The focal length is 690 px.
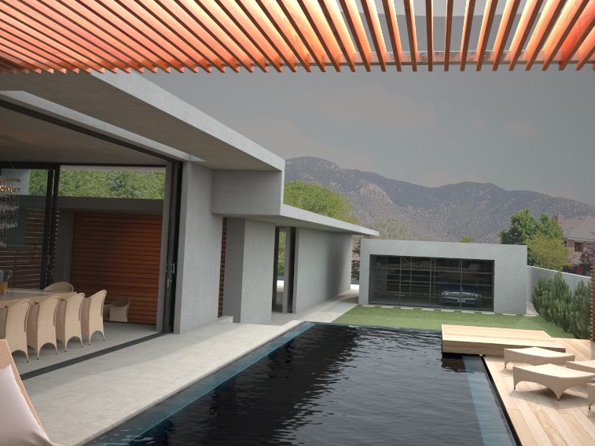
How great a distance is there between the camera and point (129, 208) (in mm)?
14978

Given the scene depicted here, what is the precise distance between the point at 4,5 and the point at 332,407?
554cm

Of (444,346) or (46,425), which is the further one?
(444,346)

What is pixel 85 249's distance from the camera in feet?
60.6

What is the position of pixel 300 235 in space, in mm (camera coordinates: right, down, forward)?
(109, 446, 24449)

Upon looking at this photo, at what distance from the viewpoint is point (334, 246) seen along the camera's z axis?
32656mm

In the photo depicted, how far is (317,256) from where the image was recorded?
28004 mm

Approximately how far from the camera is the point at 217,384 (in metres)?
8.82

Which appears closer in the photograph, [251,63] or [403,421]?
[251,63]

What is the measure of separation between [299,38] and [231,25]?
0.58 metres

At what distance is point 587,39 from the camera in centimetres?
439

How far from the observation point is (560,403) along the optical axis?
8.57 metres

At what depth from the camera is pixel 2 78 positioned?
6701mm

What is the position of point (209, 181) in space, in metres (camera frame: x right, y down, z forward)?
(-1.84, -0.86, 14.46)

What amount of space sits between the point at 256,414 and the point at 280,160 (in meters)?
7.56

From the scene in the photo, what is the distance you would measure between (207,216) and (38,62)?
365 inches

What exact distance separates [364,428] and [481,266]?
2293 cm

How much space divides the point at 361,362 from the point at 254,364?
5.69ft

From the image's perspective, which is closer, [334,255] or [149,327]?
[149,327]

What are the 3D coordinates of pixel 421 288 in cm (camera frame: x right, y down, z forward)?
(520, 274, 2934)

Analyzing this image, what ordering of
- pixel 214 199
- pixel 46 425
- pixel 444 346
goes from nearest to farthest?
pixel 46 425, pixel 444 346, pixel 214 199

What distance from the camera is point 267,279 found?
65.1 feet

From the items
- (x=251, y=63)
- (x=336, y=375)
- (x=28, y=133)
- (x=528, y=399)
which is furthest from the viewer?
(x=28, y=133)
